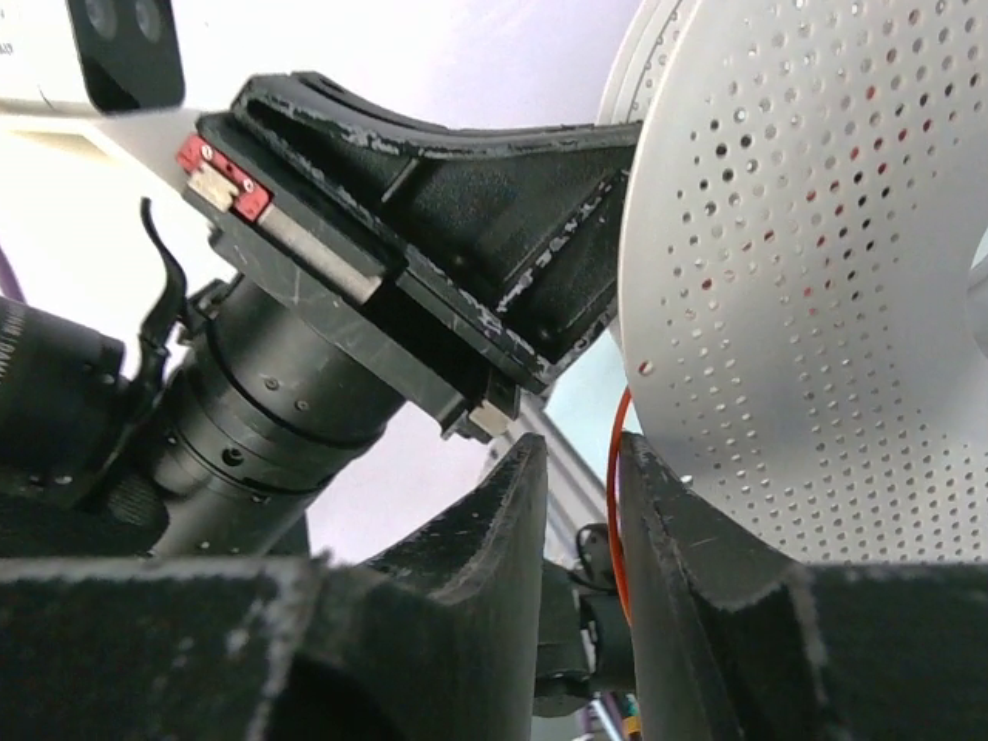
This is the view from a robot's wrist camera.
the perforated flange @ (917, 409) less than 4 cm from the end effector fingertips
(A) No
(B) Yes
(A) No
